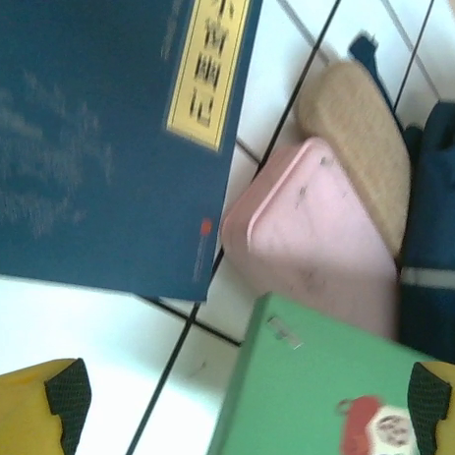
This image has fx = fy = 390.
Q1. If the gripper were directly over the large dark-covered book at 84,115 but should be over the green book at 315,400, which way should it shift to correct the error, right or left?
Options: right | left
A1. right

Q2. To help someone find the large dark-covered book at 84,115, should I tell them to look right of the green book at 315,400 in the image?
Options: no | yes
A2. no

